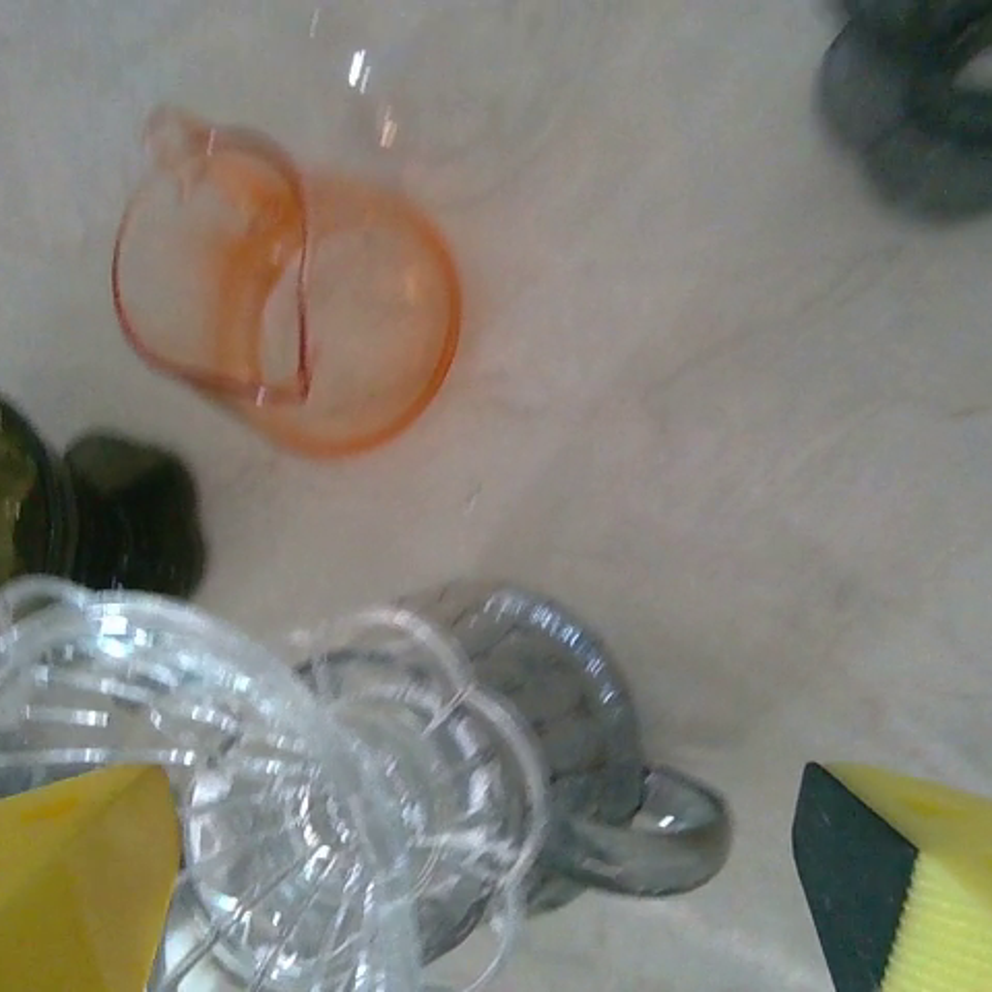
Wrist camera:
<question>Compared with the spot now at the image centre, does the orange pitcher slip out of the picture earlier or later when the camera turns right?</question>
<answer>Earlier</answer>
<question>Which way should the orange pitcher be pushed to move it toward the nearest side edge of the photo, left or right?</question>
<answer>Left</answer>
